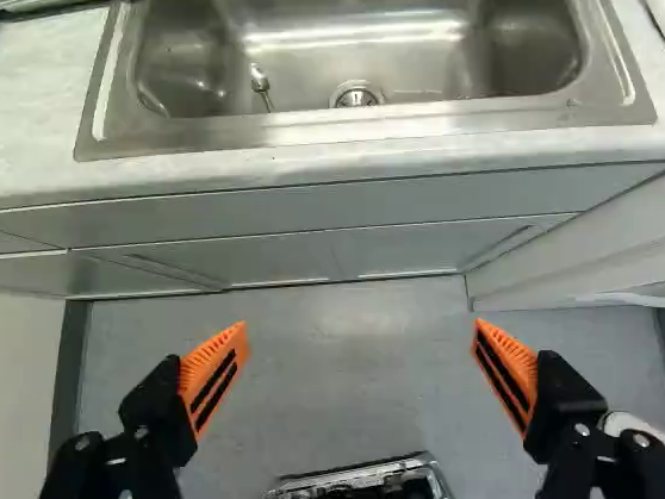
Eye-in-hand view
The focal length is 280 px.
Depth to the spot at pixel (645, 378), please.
92.6 cm
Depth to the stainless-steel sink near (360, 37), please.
58.2 cm
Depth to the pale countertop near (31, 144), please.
34.5 cm
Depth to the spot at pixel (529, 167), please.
30.6 cm
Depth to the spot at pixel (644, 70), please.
28.5 cm
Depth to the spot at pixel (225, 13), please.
54.2 cm
